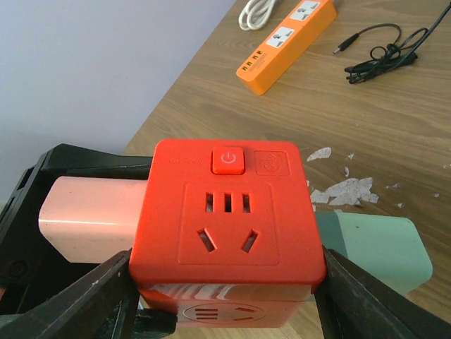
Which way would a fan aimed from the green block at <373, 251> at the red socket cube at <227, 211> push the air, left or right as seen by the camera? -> left
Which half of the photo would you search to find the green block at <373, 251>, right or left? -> right
